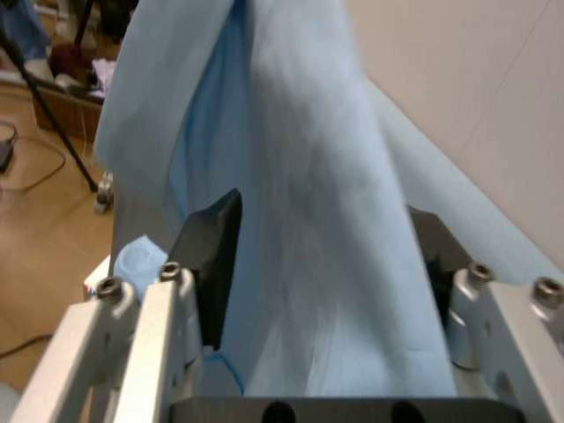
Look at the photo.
**Question:** Tell me if the surface at 88,92 is farther away than the surface at 485,130.
1: No
2: Yes
**Answer:** 2

**Question:** What distance separates the surface at 92,206 from the camera?
1: 47.5 inches
2: 31.5 inches
**Answer:** 1

**Question:** What is the distance between the camera and the surface at 50,247?
1: 42.6 inches
2: 71.7 inches
3: 25.3 inches
4: 120.6 inches
**Answer:** 1

**Question:** What's the depth to the surface at 89,88?
1: 89.2 inches
2: 55.3 inches
**Answer:** 2

**Question:** Is distance camera to the surface at 491,29 smaller than 50 inches?
1: Yes
2: No
**Answer:** 1

**Question:** Need depth of the surface at 57,237 from the camera.
1: 43.6 inches
2: 26.9 inches
**Answer:** 1

